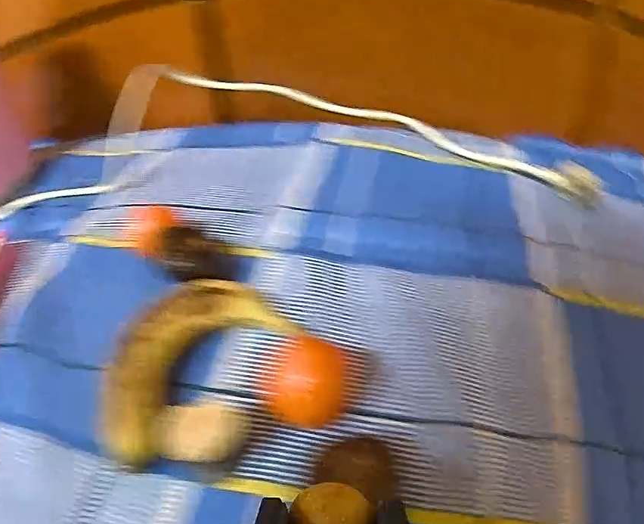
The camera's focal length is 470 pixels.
In the real scene, the point at (633, 368) and the point at (416, 368) are separated by 13.2 centimetres, point to point.
Of the point at (571, 186) and the point at (473, 330), the camera is closer to the point at (473, 330).
Out of the point at (416, 368) and the point at (186, 410), closest to the camera is the point at (186, 410).
The distance from the camera to the point at (379, 164) is 38.6 centimetres.
Looking through the camera, the point at (38, 342) is about 25.0 centimetres away.
